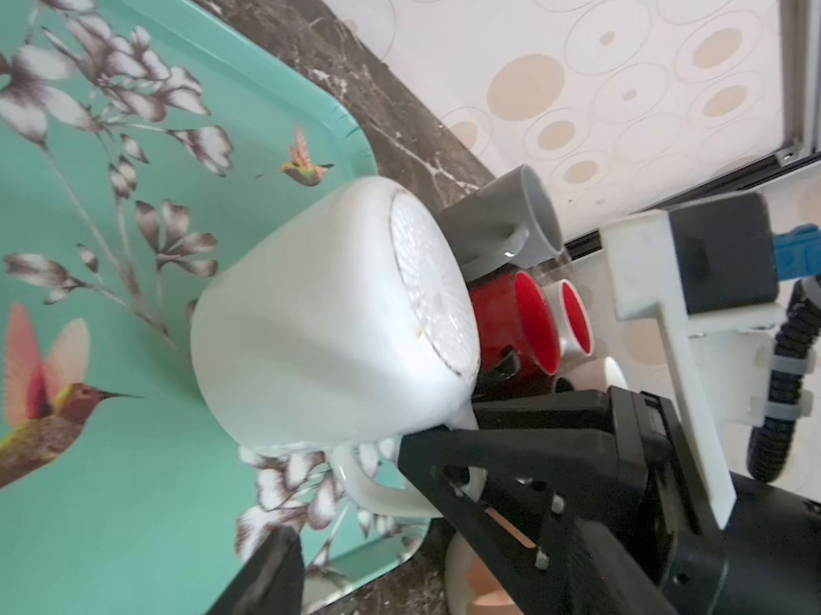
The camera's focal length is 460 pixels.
> Which side of the image centre is crowded by the teal floral tray at (47, 147), left or right?
left
> If you stood beside the camera facing the same way as the lens, which side is the teal floral tray at (47, 147) on, left or right?
left
